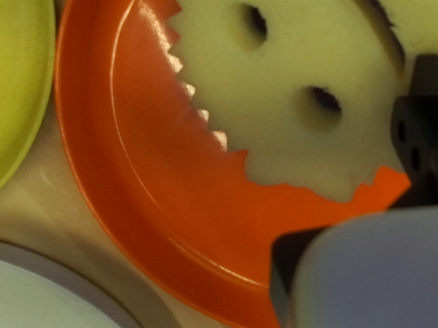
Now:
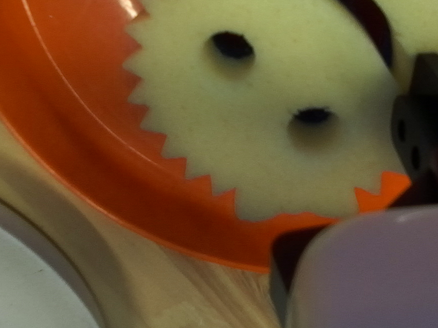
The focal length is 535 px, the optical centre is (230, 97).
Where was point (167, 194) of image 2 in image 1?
[225, 279]
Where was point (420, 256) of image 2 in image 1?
on the gripper
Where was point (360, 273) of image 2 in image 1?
on the gripper
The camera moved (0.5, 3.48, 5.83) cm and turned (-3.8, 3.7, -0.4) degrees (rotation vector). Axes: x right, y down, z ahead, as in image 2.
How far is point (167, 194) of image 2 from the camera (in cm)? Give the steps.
In image 1: (225, 279)
Lens distortion: small
Without the rotation = (225, 279) rotated by (3.8, -3.7, 0.4) degrees = (190, 240)
Parallax in y = 240 − 194 = 46 px
Pixels from centre = 240 − 97 = 143 px
Depth = (focal length × move down − pixels from centre × move ahead) ÷ parallax = (535 × 3.48 − 143 × 5.83) ÷ 46 = (1861.8 − 833.69) ÷ 46 = 1028.11 ÷ 46 = 22.4 cm
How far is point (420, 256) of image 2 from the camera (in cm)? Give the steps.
In image 1: it moves with the camera, so can't triangulate
Estimated depth ≈ 7.2 cm
